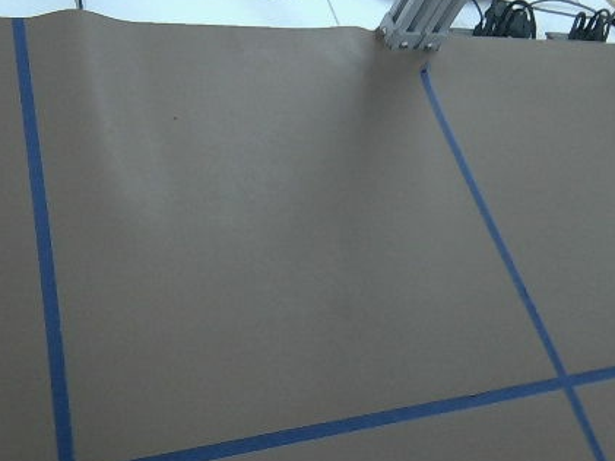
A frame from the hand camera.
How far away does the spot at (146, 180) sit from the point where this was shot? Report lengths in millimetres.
about 542 millimetres
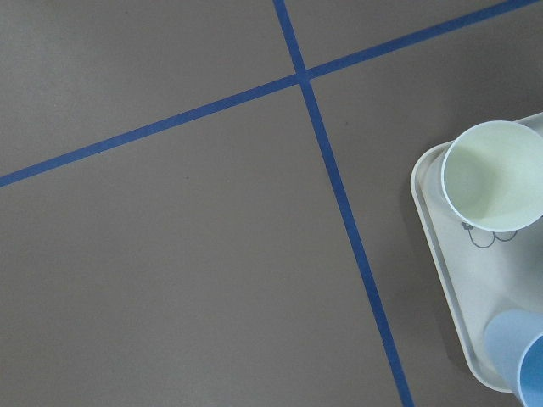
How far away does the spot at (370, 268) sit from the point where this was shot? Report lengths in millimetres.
about 360 millimetres
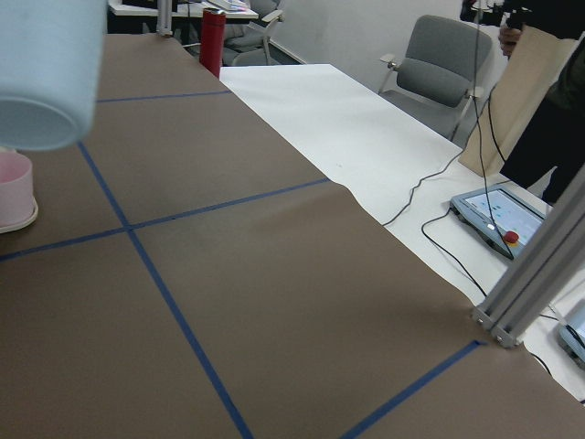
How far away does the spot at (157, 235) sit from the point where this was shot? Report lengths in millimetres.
about 626 millimetres
